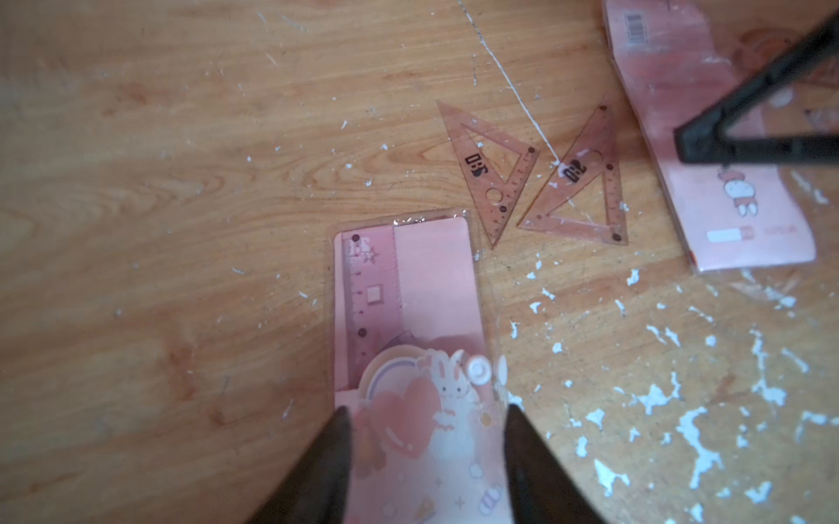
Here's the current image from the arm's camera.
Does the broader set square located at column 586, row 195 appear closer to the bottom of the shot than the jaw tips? no
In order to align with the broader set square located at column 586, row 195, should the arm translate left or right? right
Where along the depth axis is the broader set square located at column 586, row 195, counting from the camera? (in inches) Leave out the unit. 7.4
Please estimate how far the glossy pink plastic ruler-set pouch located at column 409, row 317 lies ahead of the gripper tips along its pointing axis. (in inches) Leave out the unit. 2.6
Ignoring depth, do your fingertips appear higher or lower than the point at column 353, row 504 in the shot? higher
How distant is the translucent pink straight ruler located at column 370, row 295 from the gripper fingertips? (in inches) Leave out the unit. 3.1
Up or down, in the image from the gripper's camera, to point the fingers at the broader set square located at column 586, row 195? up
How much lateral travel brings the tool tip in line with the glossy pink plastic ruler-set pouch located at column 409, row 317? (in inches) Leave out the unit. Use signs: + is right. -0.3
